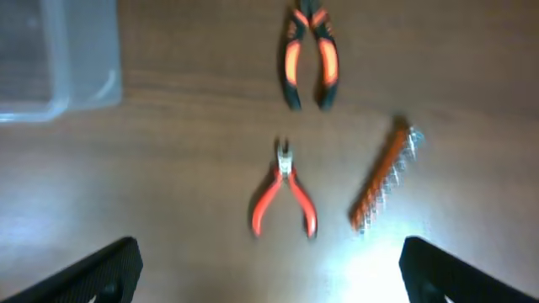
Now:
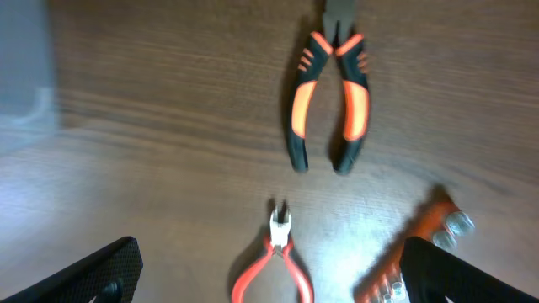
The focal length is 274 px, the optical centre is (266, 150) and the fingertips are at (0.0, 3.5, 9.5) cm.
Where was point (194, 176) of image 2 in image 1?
[217, 125]
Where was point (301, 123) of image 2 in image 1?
[292, 73]
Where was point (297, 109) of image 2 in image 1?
[289, 62]
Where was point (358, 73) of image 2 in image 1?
[327, 35]
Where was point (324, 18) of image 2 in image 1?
[300, 1]
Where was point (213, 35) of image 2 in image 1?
[228, 23]
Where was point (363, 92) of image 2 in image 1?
[332, 48]
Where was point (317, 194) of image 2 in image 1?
[309, 131]
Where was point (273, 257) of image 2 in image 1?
[281, 185]
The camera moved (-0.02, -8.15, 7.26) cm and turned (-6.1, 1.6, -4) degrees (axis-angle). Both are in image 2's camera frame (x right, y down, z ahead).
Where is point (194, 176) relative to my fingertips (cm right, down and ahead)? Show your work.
Match in image 1: (217, 125)
Lens distortion: small
With the camera's turn undone = (217, 125) rotated by (6.1, -1.6, 4) degrees = (211, 91)
Disparity in y = 91 − 176 = -85 px
Pixels from centre = 91 − 150 = -59 px
Depth = (focal length × move down − pixels from centre × move ahead) ÷ disparity = (274 × (-8.15) − (-59) × 7.26) ÷ (-85) = (-2233.1 − (-428.34)) ÷ (-85) = -1804.76 ÷ (-85) = 21.2 cm
Right of the camera = (x − centre x) × depth ÷ focal length = (194 − 266) × 21.2 ÷ 274 = -5.6 cm
Down from the camera = (y − centre y) × depth ÷ focal length = (176 − 150) × 21.2 ÷ 274 = 2.0 cm
From the fingertips = (right, down, depth) − fingertips = (-5.6, 2.0, 21.2) − (0.0, 3.5, 9.5) = (-5.6, -1.5, 11.7) cm
Is that point where the fingertips would close? no
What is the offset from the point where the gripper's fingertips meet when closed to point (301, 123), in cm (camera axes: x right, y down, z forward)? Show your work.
Match in image 1: (292, 73)
Lens distortion: small
With the camera's turn undone = (292, 73) rotated by (6.1, -1.6, 4) degrees = (292, 43)
Disparity in y = 43 − 123 = -80 px
Pixels from centre = 43 − 150 = -107 px
Depth = (focal length × move down − pixels from centre × move ahead) ÷ disparity = (274 × (-8.15) − (-107) × 7.26) ÷ (-80) = (-2233.1 − (-776.82)) ÷ (-80) = -1456.28 ÷ (-80) = 18.2 cm
Right of the camera = (x − centre x) × depth ÷ focal length = (301 − 266) × 18.2 ÷ 274 = 2.3 cm
Down from the camera = (y − centre y) × depth ÷ focal length = (123 − 150) × 18.2 ÷ 274 = -1.8 cm
From the fingertips = (right, down, depth) − fingertips = (2.3, -1.8, 18.2) − (0.0, 3.5, 9.5) = (2.3, -5.3, 8.7) cm
Is that point where the fingertips would close? no
